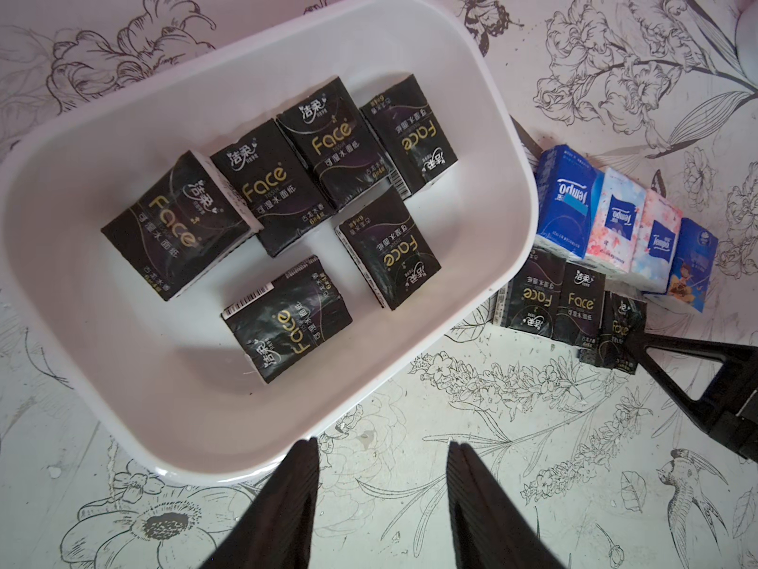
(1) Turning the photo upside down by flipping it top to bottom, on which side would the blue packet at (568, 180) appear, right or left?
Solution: right
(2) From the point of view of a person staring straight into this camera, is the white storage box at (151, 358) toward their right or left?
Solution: right
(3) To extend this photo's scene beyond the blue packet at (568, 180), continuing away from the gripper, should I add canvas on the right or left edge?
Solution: right
